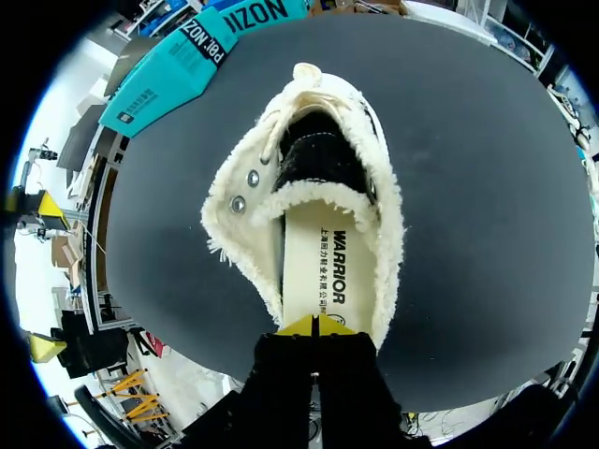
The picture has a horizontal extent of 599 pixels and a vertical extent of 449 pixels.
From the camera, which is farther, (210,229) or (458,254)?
(458,254)

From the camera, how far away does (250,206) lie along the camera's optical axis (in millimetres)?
101

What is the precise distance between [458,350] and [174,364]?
213.3 centimetres

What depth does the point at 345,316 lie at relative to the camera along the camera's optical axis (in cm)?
11.6

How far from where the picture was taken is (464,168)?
5.73 inches

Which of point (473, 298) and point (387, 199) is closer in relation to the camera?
point (387, 199)

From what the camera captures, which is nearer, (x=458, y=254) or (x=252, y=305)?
(x=458, y=254)

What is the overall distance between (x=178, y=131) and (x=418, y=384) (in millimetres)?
500

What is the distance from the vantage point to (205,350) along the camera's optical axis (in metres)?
0.196

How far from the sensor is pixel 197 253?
0.208m

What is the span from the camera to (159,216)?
23.7 centimetres

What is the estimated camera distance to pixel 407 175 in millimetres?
160

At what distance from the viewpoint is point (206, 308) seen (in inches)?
7.84

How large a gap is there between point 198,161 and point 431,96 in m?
0.315

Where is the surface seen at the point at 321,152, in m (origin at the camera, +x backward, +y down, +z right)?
(-0.089, -0.041, 0.005)

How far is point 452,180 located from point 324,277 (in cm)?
15.4

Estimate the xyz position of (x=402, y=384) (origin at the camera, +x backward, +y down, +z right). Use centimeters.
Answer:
(-14.1, 14.7, 9.1)

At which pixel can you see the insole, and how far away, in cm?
(304, 253), 12.0 cm

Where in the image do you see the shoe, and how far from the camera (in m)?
(245,225), 0.099 m
